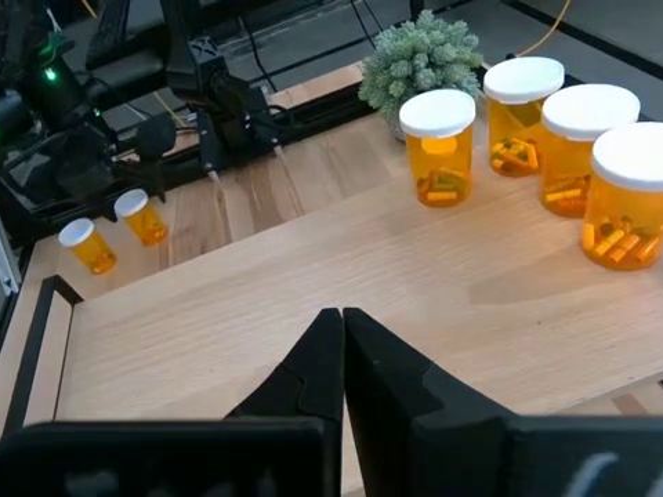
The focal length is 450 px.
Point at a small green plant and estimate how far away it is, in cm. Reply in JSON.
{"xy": [426, 57], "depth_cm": 52.6}
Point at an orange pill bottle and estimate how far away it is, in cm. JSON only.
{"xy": [652, 156], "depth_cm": 20.6}
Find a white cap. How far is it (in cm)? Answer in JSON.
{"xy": [586, 109], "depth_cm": 24.2}
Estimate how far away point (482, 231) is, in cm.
28.7
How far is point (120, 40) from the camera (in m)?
1.014
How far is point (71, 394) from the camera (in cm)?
28.7
